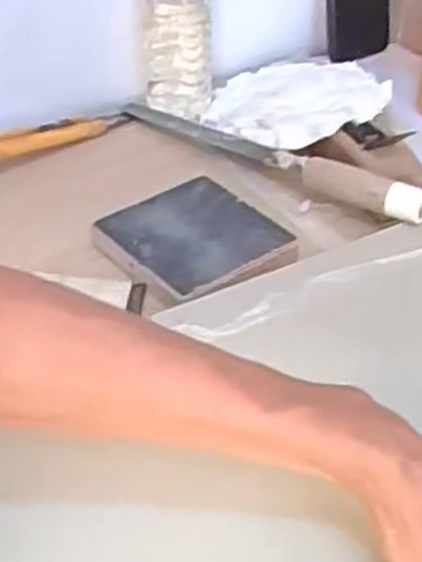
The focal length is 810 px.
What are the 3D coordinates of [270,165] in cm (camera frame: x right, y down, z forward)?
(5.2, -9.9, 72.1)

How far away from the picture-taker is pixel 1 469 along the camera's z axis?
45.5 centimetres

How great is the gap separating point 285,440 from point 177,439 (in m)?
0.05

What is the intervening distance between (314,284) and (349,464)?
24.2 cm

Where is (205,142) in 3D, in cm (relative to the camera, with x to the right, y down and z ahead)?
(-0.5, -12.8, 78.0)

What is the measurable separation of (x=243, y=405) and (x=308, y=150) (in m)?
0.42

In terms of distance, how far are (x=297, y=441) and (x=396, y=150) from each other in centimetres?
41.4

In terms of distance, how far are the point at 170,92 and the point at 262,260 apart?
261 mm

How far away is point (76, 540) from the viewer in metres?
0.42

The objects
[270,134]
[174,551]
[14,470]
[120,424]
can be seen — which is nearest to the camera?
[120,424]

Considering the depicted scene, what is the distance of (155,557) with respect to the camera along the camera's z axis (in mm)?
409

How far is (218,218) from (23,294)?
1.118 feet

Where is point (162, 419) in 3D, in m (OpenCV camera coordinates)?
(-0.021, 0.060, 0.348)

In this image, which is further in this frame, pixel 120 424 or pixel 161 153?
pixel 161 153

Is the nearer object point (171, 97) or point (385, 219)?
point (385, 219)

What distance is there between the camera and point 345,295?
0.57 metres

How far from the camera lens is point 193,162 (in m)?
0.77

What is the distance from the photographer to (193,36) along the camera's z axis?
0.78 metres

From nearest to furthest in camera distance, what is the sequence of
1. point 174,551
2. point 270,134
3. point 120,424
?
point 120,424
point 174,551
point 270,134

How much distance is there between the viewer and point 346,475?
35.2 centimetres

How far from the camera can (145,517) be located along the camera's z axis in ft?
1.40

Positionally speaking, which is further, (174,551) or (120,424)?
(174,551)

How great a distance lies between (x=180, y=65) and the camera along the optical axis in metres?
0.80
